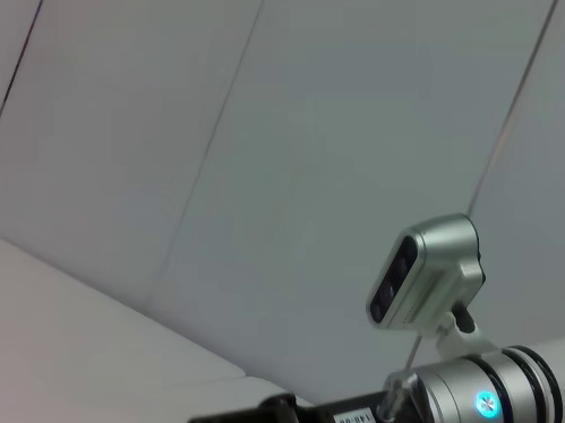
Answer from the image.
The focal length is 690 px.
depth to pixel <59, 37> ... 112 cm
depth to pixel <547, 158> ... 79 cm
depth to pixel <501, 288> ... 80 cm
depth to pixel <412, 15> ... 88 cm
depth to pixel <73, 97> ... 110 cm
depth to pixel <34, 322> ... 77 cm
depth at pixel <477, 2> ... 85 cm
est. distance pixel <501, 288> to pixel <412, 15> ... 36 cm
